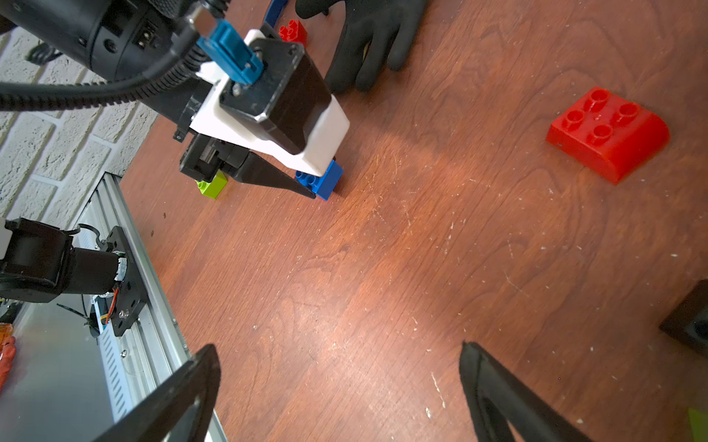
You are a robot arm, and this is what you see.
Robot, how far up or down in your own frame do you need to shift to line up with the black glove at (368, 38)?
[1] up: 5.1 in
[2] down: 5.1 in
-> 1
Hey, is the larger red brick at (607, 132) within 14 in of your fingertips right now?
[1] Yes
[2] No
-> 1
Could you work out how far sideways the hand must move to line up with the black glove at (368, 38)?
[1] right: 1.0 in
[2] left: 1.0 in
-> 1
Tell me the distance from the viewpoint to the black glove at (368, 38).
[1] 5.8 in
[2] 10.3 in
[3] 18.4 in
-> 2
